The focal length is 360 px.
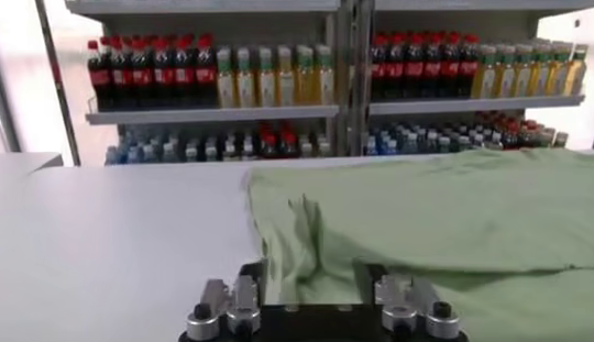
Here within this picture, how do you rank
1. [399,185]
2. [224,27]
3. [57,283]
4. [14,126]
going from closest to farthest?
[57,283]
[399,185]
[224,27]
[14,126]

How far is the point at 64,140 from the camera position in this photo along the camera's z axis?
1.794 meters

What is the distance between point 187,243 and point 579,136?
2351 millimetres

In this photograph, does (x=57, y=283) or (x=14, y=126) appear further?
(x=14, y=126)

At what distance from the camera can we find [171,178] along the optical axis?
0.480 meters

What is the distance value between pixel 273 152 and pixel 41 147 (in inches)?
50.82

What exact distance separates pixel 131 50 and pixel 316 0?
61.7 cm

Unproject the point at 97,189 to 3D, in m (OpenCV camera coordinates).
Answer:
(-0.250, 0.023, 0.445)

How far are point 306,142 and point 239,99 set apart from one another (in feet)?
1.004

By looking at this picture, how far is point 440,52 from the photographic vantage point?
4.364ft

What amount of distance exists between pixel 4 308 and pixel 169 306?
118mm

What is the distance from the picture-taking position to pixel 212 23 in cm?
141.4

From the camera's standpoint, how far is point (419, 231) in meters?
0.365

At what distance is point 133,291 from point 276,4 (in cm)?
108.1

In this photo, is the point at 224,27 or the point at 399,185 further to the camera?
the point at 224,27

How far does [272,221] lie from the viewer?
35.9 centimetres

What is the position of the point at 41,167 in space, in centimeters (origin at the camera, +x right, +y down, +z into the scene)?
(-37.6, -0.5, 52.0)

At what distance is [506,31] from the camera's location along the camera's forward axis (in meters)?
1.627

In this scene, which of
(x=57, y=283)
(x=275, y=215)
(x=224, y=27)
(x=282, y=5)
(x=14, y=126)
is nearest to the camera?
(x=57, y=283)

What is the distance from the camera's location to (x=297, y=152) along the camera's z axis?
1356 mm

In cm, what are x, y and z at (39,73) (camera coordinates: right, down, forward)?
(-121.6, -45.5, 167.9)

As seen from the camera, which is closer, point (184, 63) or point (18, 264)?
point (18, 264)

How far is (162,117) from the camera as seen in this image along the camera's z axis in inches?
47.16
